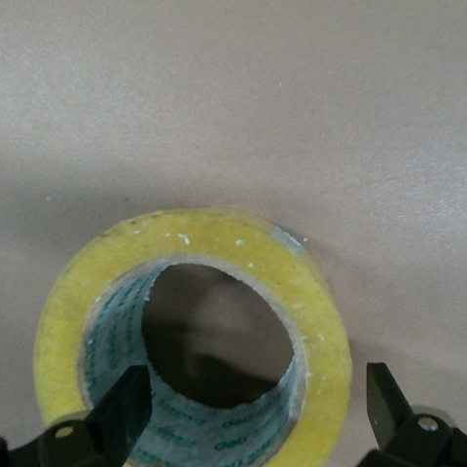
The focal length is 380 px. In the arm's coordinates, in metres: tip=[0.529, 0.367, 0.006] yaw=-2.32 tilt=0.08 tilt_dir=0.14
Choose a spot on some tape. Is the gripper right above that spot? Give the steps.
Tape: at (89, 336)
Where the gripper would land: (260, 364)
Gap right in the image ≈ -0.056 m
Gap up in the image ≈ 0.027 m
Image right, in the arm's axes = (cos(yaw), sin(yaw)) = (cos(-2.32), sin(-2.32)) = (-0.681, -0.732)
Image up, in the arm's axes = (-sin(yaw), cos(yaw)) = (0.732, -0.681)
Move = gap right * image right + gap up * image up = -0.056 * (-0.681, -0.732) + 0.027 * (0.732, -0.681) = (0.058, 0.023) m
Target = tip + move = (0.529, 0.367) + (0.058, 0.023) = (0.587, 0.390) m
Length of the move = sqrt(0.058^2 + 0.023^2) = 0.062 m
Lined up (within 0.02 m)? 0.062 >= 0.02, so no
